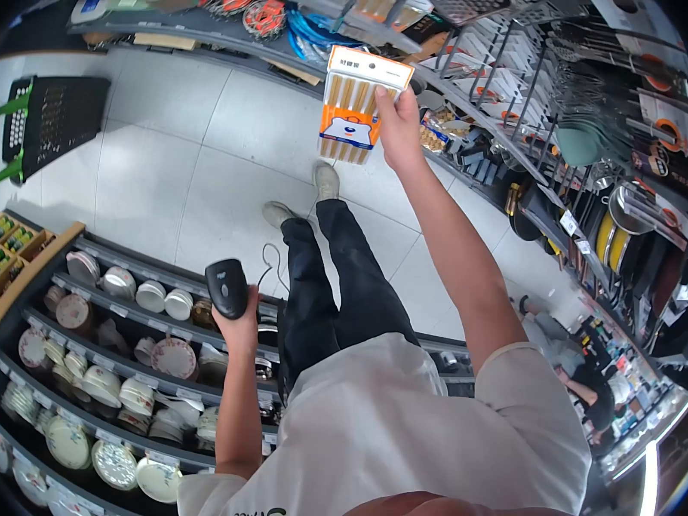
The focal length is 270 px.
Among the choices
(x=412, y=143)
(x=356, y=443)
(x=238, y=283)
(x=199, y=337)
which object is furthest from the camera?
(x=199, y=337)

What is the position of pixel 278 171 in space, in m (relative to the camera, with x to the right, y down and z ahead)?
(-0.285, -0.379, 1.091)

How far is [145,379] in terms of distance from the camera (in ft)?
2.346

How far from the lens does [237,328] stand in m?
0.379

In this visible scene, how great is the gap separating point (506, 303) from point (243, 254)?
116.3 cm

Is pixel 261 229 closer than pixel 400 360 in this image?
No

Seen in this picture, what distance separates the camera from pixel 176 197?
106.1cm

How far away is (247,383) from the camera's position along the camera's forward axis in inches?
14.84

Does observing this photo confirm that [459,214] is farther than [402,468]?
Yes

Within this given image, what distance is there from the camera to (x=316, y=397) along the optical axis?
38.4 centimetres

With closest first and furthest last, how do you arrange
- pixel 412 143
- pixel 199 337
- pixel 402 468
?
pixel 402 468 < pixel 412 143 < pixel 199 337

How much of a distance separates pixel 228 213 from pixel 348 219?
0.572m

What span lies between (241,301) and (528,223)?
4.383 ft

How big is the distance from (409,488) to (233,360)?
1.058 ft

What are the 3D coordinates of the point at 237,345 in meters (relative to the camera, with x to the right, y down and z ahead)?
(-0.167, 0.138, 0.377)

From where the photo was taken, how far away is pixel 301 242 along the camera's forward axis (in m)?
1.013

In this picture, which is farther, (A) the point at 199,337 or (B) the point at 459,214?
(A) the point at 199,337

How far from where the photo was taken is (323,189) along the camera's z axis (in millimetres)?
1128

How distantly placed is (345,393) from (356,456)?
0.133m

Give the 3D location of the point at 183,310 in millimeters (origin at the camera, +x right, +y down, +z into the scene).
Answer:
(-797, 262, 1121)

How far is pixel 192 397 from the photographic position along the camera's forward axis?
77.3 cm

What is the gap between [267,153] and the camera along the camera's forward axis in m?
1.049

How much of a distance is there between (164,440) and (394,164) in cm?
136.7
